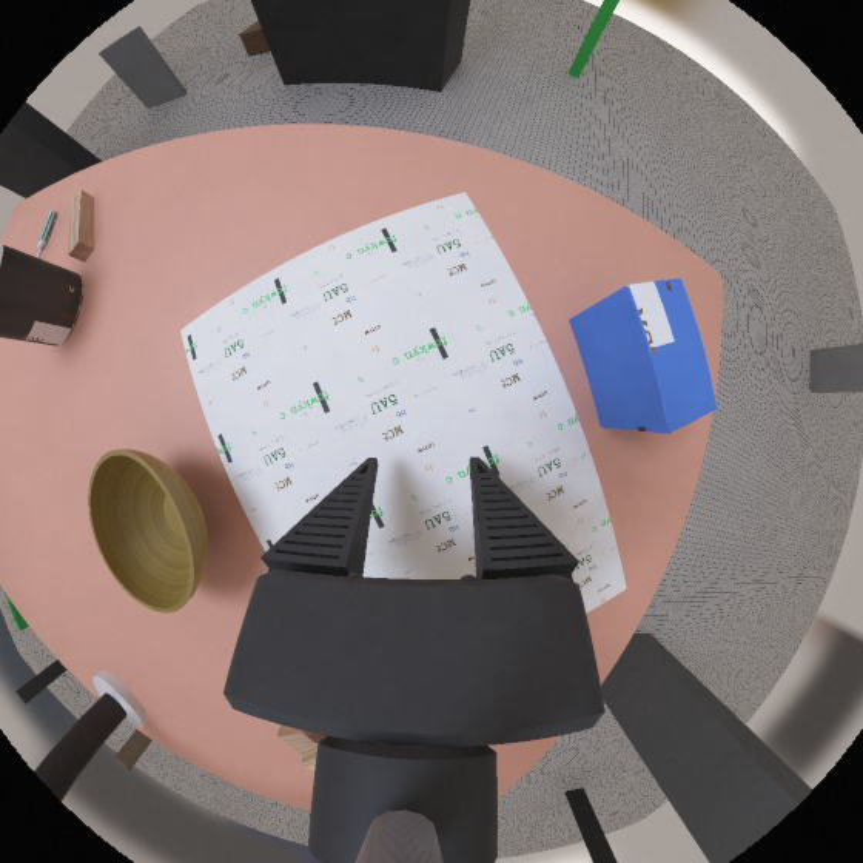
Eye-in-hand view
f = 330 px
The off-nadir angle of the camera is 4 deg.
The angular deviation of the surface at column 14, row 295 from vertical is 0 deg.
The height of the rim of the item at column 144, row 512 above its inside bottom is 0.049m.
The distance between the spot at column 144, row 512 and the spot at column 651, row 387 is 0.312m.
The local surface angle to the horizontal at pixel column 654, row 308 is 0 deg.
